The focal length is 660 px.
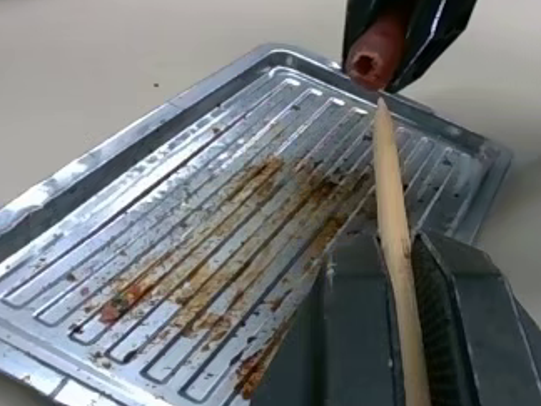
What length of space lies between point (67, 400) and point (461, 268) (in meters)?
0.12

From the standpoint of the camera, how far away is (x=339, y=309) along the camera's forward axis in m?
0.07

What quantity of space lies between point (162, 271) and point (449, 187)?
0.430ft

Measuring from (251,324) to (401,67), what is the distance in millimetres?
90

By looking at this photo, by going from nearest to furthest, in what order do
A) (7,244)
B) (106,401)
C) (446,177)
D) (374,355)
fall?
1. (374,355)
2. (106,401)
3. (7,244)
4. (446,177)

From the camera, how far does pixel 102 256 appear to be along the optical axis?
0.721 feet

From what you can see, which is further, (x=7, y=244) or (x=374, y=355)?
(x=7, y=244)

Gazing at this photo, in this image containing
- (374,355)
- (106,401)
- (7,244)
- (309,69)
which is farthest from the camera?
(309,69)

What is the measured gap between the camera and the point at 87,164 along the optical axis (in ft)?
0.81

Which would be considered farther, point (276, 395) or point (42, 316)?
point (42, 316)

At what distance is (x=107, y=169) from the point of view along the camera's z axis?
0.25 m

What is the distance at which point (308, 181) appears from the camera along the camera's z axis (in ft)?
0.88

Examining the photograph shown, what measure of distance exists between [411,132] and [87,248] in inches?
6.50

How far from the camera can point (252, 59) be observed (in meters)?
0.34

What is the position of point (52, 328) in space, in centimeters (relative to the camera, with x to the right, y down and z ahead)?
(-6.1, 3.5, 19.2)

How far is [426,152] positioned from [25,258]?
0.18 metres

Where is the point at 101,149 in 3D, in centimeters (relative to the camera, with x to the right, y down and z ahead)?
(-6.3, -2.0, 25.7)

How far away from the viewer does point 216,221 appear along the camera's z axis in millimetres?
242

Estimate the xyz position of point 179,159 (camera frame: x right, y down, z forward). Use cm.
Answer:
(-3.6, -1.7, 27.0)

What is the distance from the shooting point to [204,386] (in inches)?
7.17

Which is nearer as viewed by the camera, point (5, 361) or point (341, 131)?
point (5, 361)

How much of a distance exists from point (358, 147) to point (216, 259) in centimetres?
10.1

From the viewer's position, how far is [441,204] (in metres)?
0.27
